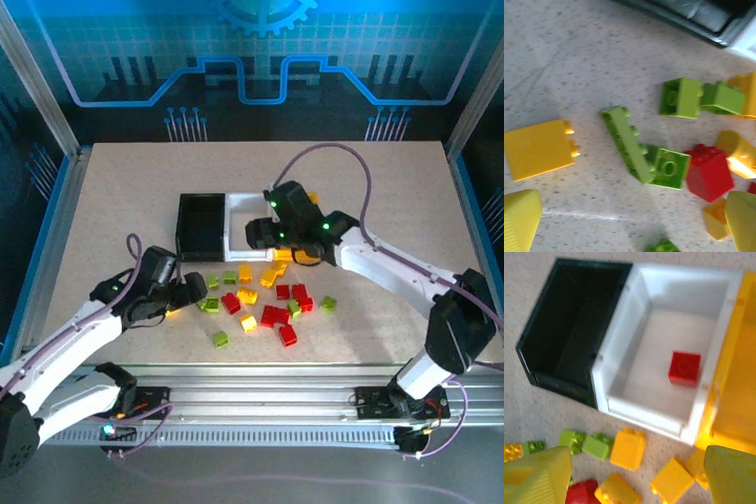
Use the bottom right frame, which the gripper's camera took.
distance from camera to the point at <582, 490> (cm): 24
3D distance between the white bin at pixel <618, 346> and the single red brick at pixel <685, 367> (cm): 8
the white bin at pixel <618, 346> camera distance (cm): 25
